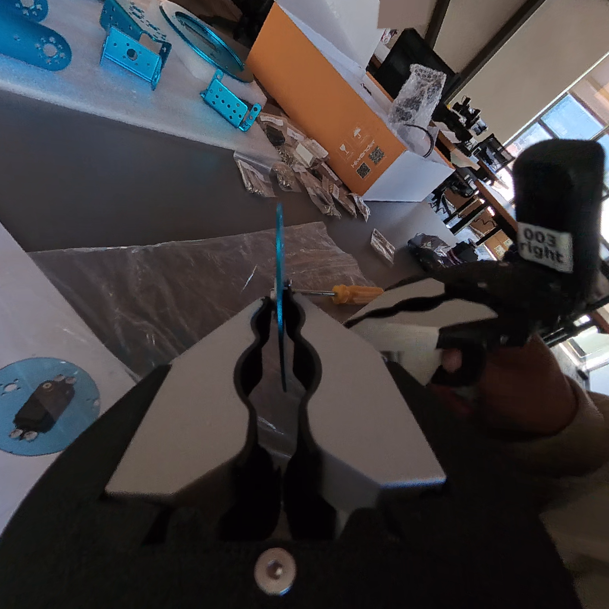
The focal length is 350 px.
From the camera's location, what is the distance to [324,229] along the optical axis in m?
0.383

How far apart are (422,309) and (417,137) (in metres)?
0.485

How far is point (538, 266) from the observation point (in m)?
0.258

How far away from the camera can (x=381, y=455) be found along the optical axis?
69mm

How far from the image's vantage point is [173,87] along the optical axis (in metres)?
0.346

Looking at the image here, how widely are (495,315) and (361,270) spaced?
18.3 centimetres

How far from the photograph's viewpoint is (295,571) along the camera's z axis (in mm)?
48

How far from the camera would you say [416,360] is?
22.4cm

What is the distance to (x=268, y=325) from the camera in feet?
0.403

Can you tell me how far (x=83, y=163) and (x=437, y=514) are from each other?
0.256 meters

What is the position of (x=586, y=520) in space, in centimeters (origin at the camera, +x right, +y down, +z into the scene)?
(20.3, 15.8, 25.3)

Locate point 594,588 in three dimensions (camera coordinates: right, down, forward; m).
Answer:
(0.184, 0.182, 0.219)

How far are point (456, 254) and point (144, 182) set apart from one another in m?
0.520

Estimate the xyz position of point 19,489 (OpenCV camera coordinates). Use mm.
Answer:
(-96, 63, 106)

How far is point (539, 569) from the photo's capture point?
0.053 meters

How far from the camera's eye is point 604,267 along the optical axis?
194.5cm
